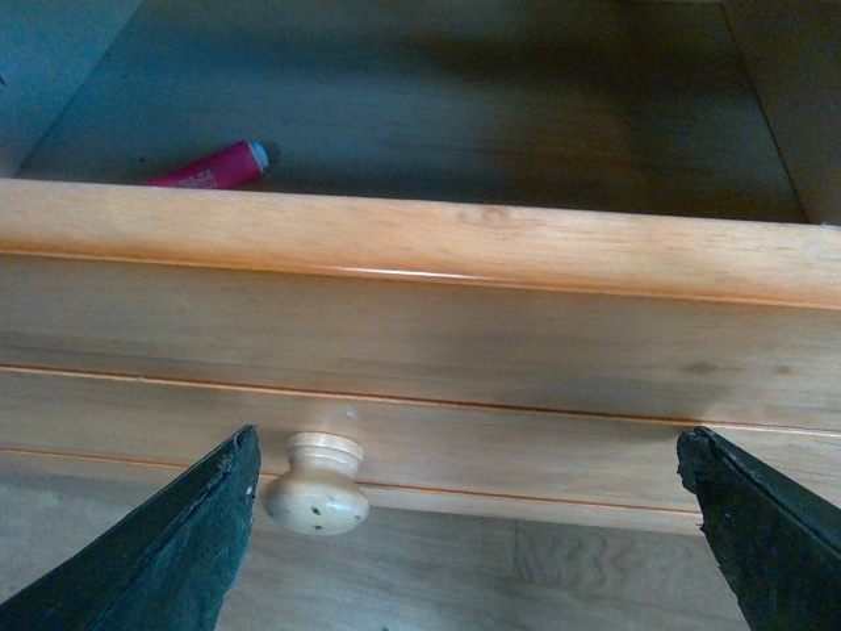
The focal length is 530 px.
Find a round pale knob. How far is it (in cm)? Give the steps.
Pixel: (317, 483)
Endpoints: (315, 433), (315, 534)
Apparent size = 534 − 433 = 101 px
Actual size ≈ 2.1 cm
Distance = focal length × actual size / apparent size = 530 × 2.1 / 101 = 11.0 cm
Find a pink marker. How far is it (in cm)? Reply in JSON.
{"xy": [208, 166], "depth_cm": 22.4}
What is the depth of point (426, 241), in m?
0.07
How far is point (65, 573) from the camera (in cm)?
6.3
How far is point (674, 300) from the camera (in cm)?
6.6
